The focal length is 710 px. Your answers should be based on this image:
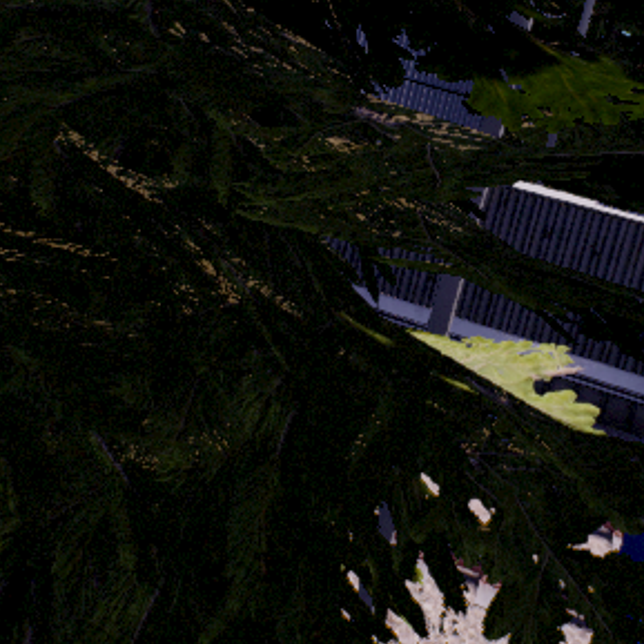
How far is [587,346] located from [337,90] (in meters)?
10.1

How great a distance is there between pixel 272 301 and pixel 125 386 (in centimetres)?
68

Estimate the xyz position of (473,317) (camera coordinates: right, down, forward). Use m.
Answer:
(2.61, -0.13, 11.96)

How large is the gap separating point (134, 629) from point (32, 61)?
5.61 ft

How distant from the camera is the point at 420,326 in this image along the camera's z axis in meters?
12.1

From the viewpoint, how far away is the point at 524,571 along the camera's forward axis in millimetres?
2646

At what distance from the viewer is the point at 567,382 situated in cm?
1153

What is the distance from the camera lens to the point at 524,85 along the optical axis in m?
4.51

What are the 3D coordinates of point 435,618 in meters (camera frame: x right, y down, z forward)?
(1.24, 2.94, 7.84)

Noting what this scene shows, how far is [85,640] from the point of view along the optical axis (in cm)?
244

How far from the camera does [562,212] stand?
36.2ft

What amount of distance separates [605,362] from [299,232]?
9718 millimetres

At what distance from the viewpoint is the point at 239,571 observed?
80.5 inches

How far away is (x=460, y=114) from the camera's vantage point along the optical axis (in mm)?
18796

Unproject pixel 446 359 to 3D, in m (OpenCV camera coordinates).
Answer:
(0.66, 0.17, 3.71)

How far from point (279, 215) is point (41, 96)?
2.89ft

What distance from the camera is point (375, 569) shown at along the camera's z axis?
5047mm

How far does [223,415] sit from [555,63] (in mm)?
2880
